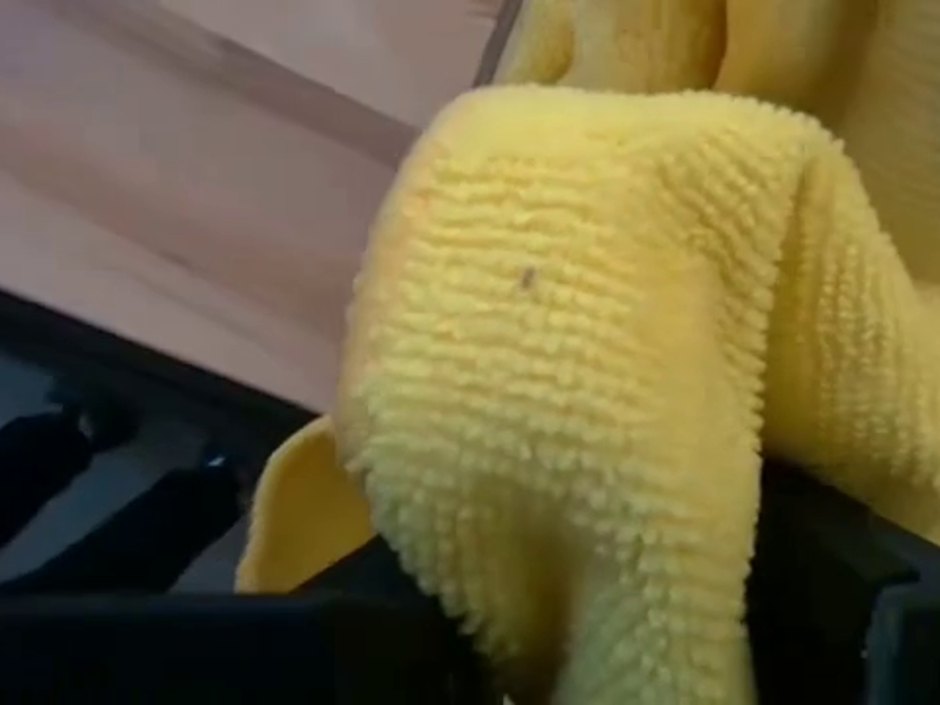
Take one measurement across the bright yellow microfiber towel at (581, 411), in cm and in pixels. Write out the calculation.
Physical span ≈ 6.3 cm
Opposite edges: (375, 523), (892, 245)
Span in the image = √((892 − 375)² + (523 − 245)²) = 587 px
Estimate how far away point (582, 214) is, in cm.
6.2
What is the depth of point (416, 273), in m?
0.06
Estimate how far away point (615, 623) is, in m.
0.06
